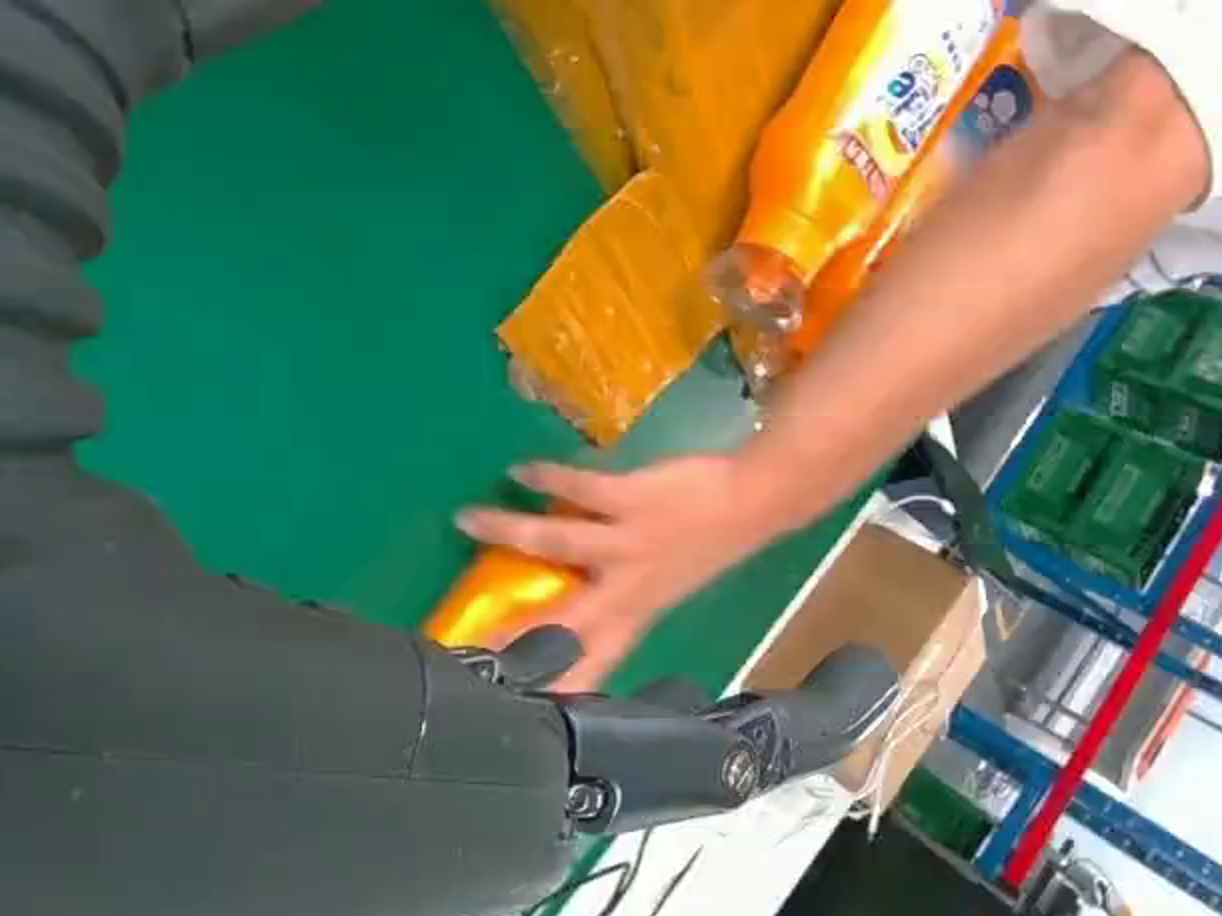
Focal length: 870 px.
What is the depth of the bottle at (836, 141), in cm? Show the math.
Real size ~ 7.7 cm
Opposite edges: (782, 108), (899, 181)
Apparent size = sqrt((899 - 782)**2 + (181 - 108)**2) = 138 px
Distance = focal length * real size / apparent size = 870 * 7.7 / 138 = 48.5 cm
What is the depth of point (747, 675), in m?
0.795
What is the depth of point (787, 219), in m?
0.468
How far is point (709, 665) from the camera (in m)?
0.733
